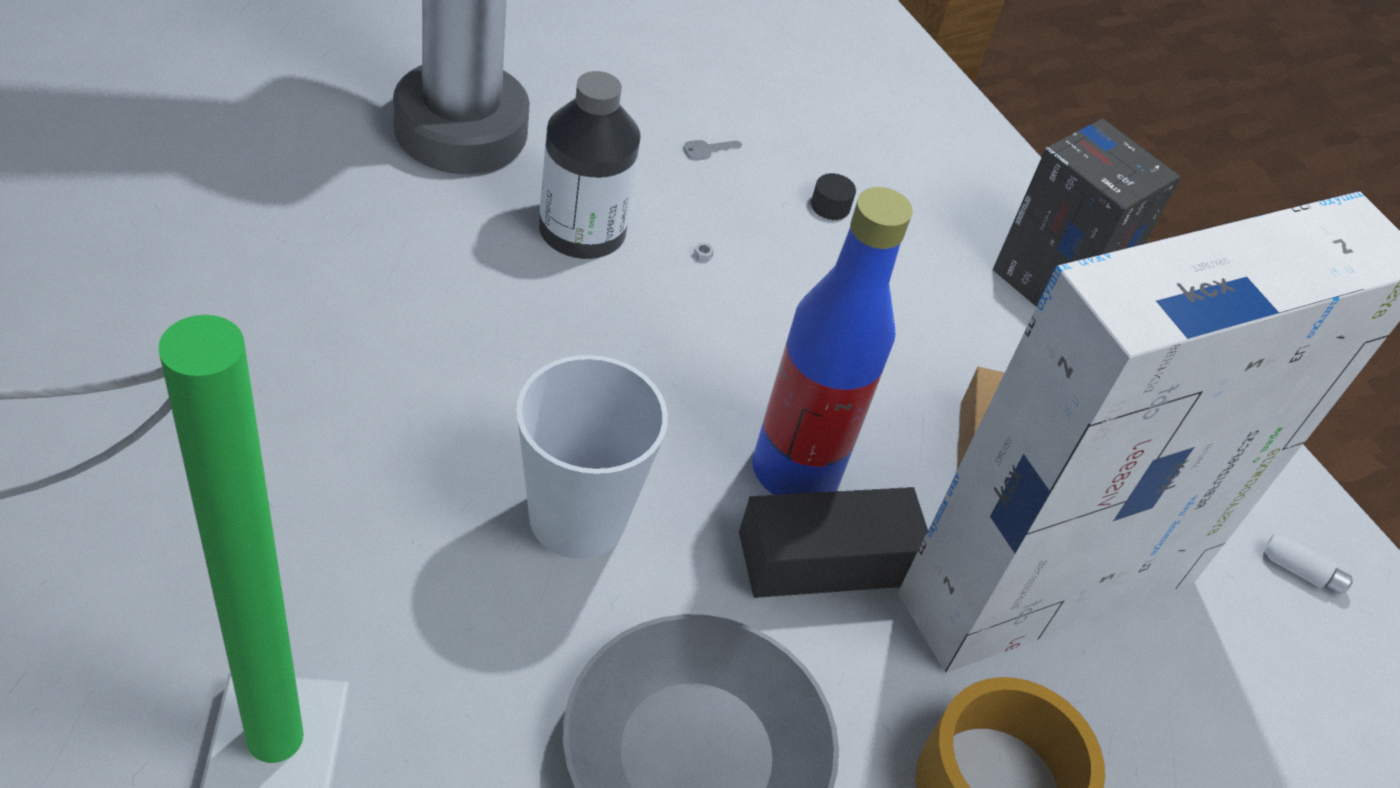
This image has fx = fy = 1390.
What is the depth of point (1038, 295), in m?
1.033
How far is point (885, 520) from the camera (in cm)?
84.2
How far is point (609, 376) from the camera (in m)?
0.812
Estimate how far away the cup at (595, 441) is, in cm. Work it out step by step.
Physical span ~ 11.8 cm
Opposite edges: (585, 355), (608, 549)
Span in the image = sqrt((608 - 585)**2 + (549 - 355)**2) = 195 px
Distance from the camera = focal length * physical span / span in the image = 1390 * 11.8 / 195 = 84.1 cm
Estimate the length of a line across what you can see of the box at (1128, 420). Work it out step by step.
Physical span ~ 32.3 cm
Opposite edges: (939, 662), (1295, 207)
Span in the image = sqrt((1295 - 939)**2 + (662 - 207)**2) = 578 px
